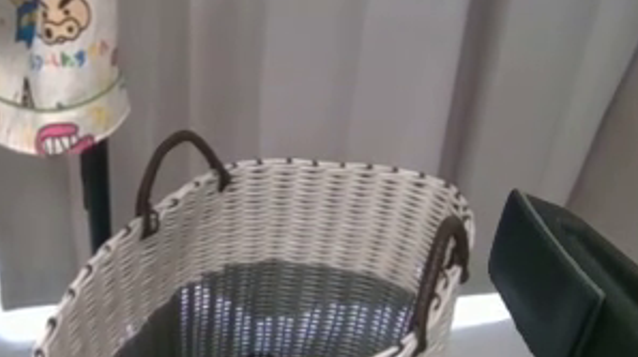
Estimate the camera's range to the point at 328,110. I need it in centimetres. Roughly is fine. 108 centimetres
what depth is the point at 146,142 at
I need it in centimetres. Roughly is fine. 101 centimetres
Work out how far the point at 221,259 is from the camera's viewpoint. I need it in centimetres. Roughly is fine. 87 centimetres
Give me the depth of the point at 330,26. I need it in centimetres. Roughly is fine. 103 centimetres
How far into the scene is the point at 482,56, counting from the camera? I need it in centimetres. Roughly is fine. 113 centimetres
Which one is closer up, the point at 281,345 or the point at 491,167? The point at 281,345
